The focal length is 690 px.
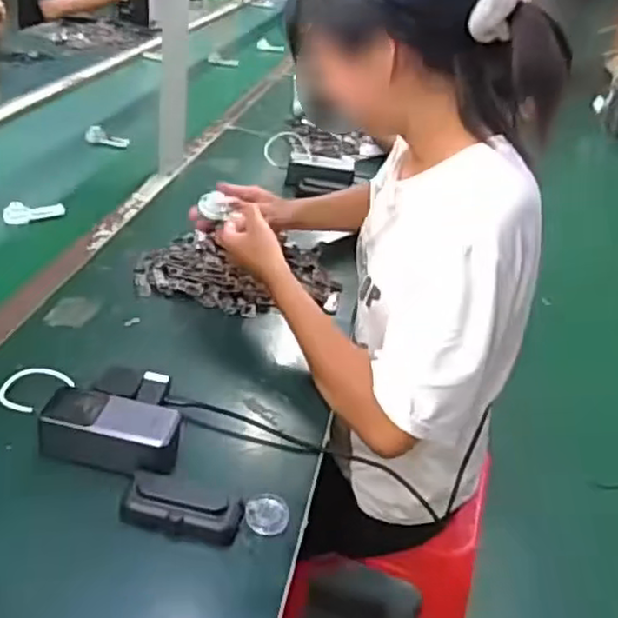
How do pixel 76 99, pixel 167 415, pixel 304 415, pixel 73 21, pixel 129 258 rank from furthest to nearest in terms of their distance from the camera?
pixel 73 21
pixel 76 99
pixel 129 258
pixel 304 415
pixel 167 415

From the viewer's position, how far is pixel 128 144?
1369 mm

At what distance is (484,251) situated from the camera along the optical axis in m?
0.708

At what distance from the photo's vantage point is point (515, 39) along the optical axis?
27.54 inches

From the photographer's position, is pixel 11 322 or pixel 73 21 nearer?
pixel 11 322

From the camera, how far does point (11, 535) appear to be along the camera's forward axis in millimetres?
589

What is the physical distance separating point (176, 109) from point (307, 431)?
72.4cm

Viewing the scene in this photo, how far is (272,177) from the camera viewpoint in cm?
133.2

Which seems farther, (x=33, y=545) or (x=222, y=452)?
(x=222, y=452)

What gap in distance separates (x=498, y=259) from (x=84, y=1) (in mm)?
2033

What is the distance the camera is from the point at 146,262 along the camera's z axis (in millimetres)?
968

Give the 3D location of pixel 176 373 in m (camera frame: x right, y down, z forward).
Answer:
(-0.159, 0.075, 0.819)

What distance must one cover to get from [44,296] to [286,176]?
0.592 m

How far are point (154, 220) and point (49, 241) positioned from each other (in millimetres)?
167

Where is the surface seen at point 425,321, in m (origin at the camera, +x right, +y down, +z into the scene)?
(0.124, 0.012, 0.746)

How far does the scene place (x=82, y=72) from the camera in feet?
5.730

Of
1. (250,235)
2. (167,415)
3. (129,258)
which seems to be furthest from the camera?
(129,258)

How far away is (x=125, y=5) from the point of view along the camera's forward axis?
2.240 m

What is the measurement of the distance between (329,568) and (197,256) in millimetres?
617

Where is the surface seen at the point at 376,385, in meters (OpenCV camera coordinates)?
(0.072, 0.081, 0.755)

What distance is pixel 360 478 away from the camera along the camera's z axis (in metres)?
0.928

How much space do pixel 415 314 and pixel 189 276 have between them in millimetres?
342

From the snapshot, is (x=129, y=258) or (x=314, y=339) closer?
(x=314, y=339)
